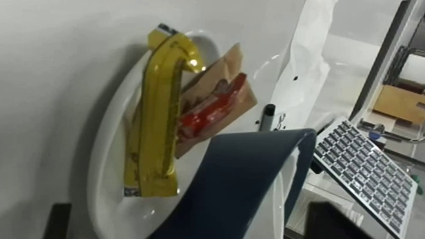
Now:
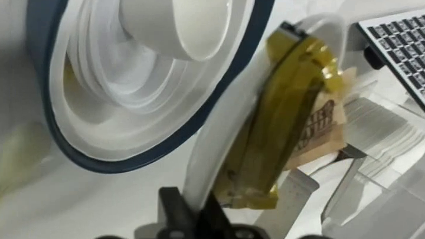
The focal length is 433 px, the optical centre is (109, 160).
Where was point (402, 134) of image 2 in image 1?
hidden
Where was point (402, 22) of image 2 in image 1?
[328, 137]
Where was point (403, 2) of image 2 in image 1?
[325, 120]
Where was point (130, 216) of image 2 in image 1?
out of view
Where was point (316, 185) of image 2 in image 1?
out of view
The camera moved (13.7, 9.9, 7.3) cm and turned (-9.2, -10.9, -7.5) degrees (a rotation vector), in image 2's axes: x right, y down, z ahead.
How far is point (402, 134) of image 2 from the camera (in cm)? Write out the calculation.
Match in image 1: hidden, so can't triangulate
Depth ≈ 72.5 cm
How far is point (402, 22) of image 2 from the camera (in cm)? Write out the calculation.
Match in image 1: (328, 137)
Lens distortion: small
Corrected for the turn = (328, 137) rotated by (9.2, 10.9, 7.5) degrees = (456, 98)
Parallax in y = 98 - 22 = 76 px
Pixels from centre = 98 - 160 = -62 px
Depth = (focal length · move down - pixels from centre · move ahead) / parallax = (433 · 9.9 - (-62) · 7.3) / 76 = (4286.7 - (-452.6)) / 76 = 4739.3 / 76 = 62.4 cm
